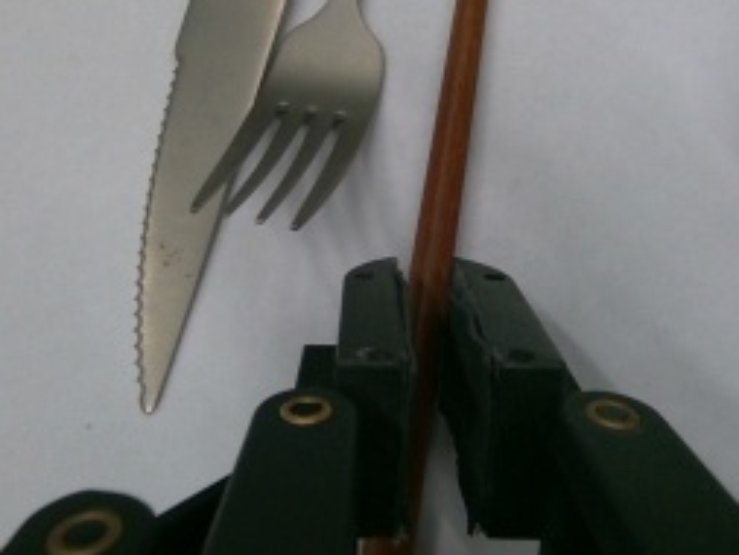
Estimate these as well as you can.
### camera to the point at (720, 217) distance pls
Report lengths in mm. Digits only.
116

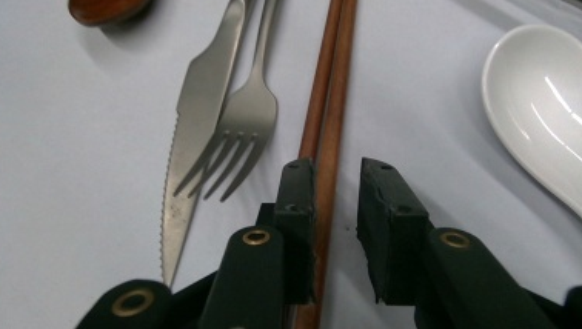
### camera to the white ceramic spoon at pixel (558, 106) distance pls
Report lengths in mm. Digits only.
113

